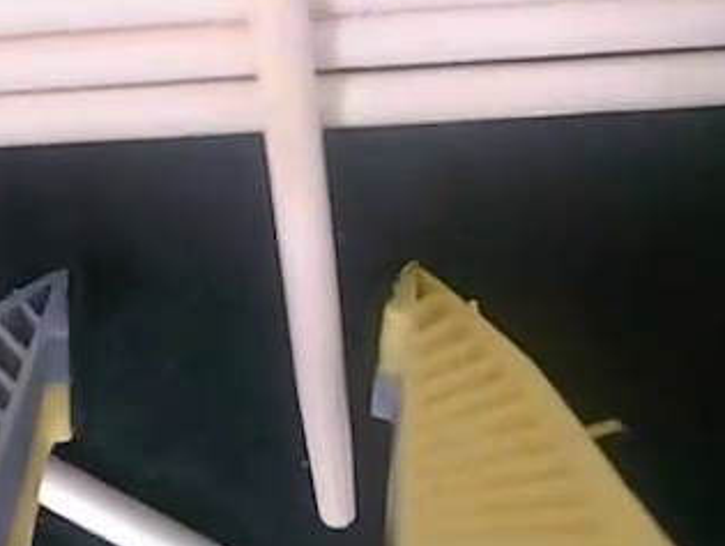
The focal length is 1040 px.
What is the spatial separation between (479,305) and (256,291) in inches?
1.08

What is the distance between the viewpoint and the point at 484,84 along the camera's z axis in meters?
0.117

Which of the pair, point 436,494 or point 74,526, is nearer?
point 436,494

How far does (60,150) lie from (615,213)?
2.58 inches

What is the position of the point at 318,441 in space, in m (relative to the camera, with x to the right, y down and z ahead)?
(-0.006, 0.021, 0.134)

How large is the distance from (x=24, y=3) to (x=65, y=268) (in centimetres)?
3.3

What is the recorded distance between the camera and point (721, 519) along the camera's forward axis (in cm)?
15.5

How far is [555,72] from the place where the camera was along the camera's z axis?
11.8 centimetres

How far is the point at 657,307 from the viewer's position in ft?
0.451

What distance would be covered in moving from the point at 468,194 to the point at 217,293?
32 millimetres

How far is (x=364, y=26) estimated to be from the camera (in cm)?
11.2

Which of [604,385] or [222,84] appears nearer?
[222,84]

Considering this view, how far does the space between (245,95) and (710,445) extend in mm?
78

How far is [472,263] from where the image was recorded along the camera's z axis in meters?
0.131

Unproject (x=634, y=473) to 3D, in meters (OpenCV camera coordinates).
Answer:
(0.035, 0.026, 0.150)

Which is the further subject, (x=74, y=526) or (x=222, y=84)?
(x=74, y=526)

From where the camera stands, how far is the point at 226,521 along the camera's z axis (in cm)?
14.2

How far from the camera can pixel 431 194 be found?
0.126m

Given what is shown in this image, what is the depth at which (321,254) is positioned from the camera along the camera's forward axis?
121mm

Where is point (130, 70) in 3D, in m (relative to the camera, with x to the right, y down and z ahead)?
(-0.025, -0.022, 0.110)
